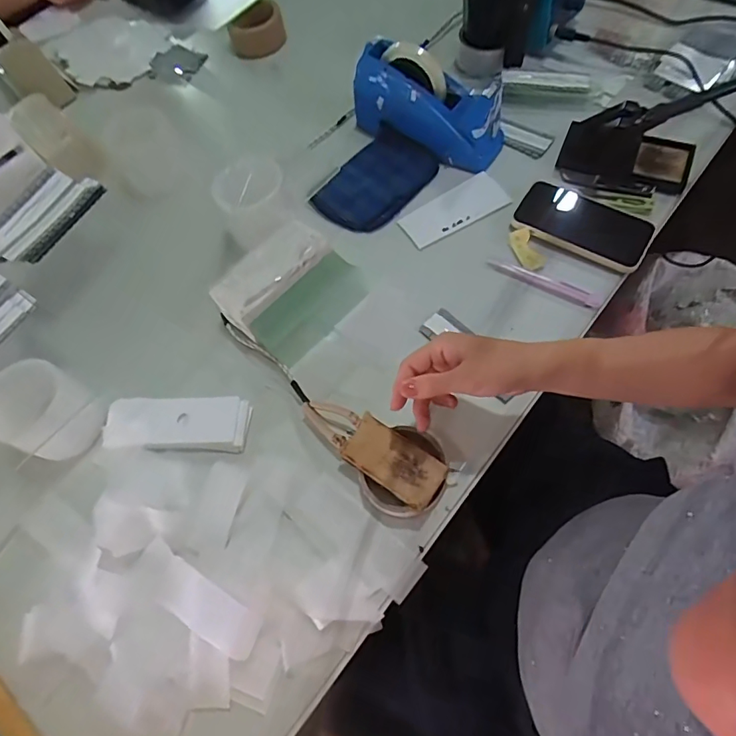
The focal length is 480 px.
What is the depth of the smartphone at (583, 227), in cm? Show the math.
Edges: (521, 200), (645, 252)
Real span across the line of sight ≈ 16.8 cm
Span in pixels = √((645 - 521)² + (252 - 200)²) = 134 px
Depth = focal length · real span / span in pixels = 480 · 16.8 / 134 = 60.2 cm
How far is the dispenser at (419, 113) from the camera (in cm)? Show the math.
Edges: (354, 78), (503, 135)
Real span across the line of sight ≈ 21.1 cm
Span in pixels = √((503 - 354)² + (135 - 78)²) = 160 px
Depth = focal length · real span / span in pixels = 480 · 21.1 / 160 = 63.3 cm
